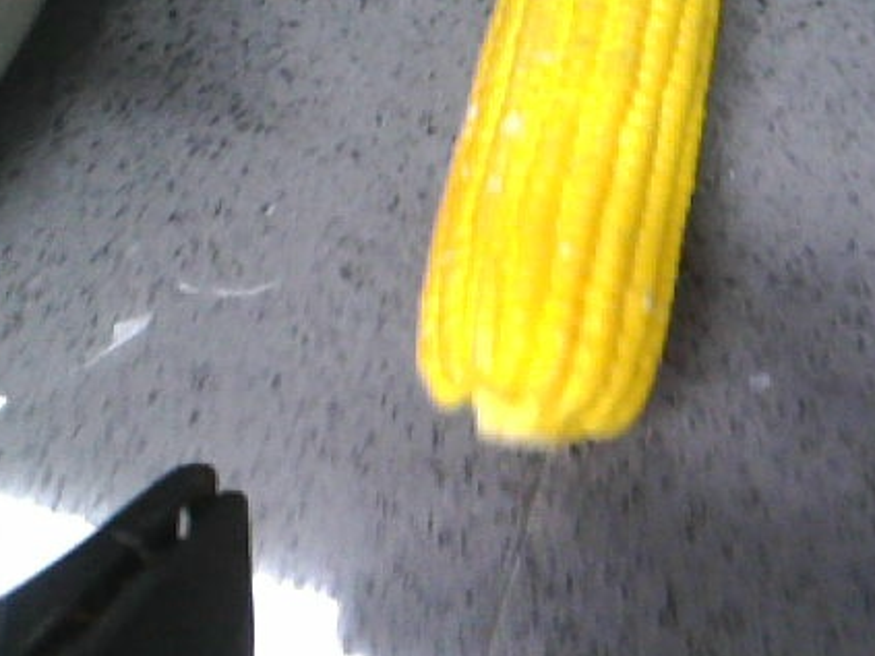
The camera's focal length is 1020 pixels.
[request] How far is the corn at 547,301 beyond where the jaws currently end, along the gripper axis in centimeters?
[reply] 8
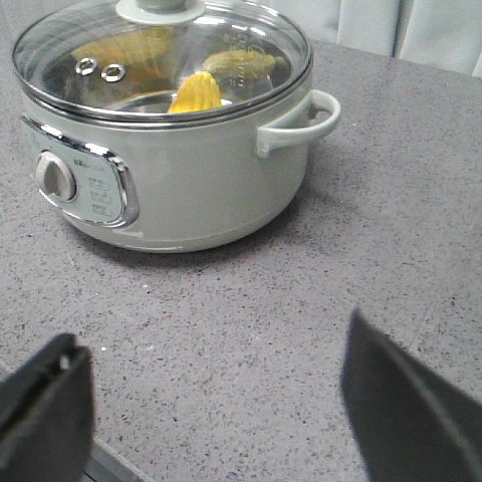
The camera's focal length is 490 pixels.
[request] How far is the pot at 160,181 beyond where the jaws currently end, along the gripper axis in centimeters?
[reply] 24
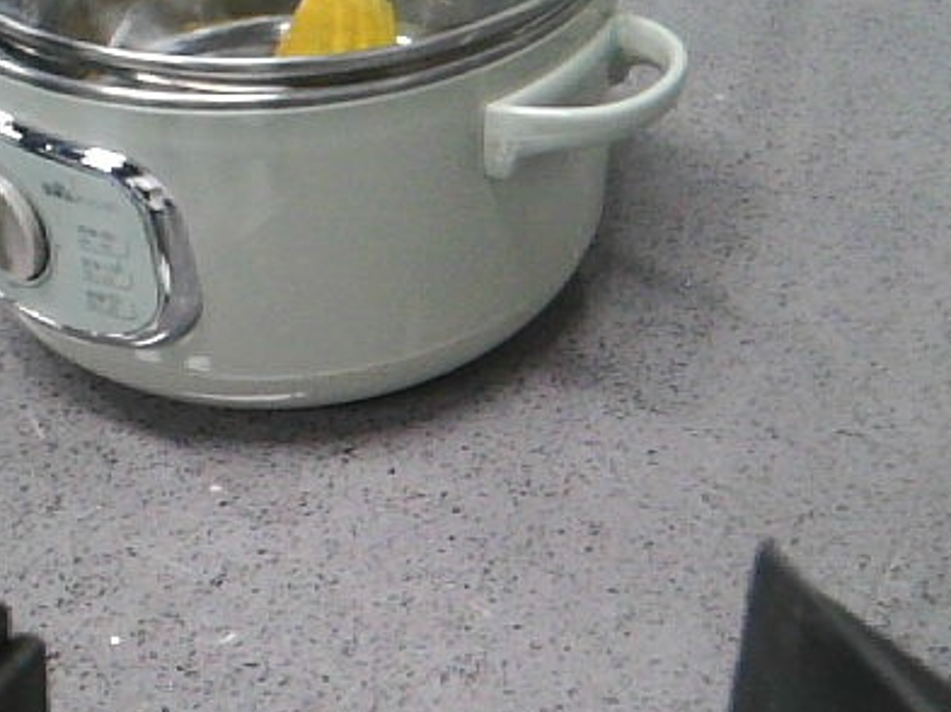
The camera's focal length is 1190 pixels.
[request] How far is the corn at 344,15 beyond where the jaws currently end, along the gripper axis in centimeters?
[reply] 37
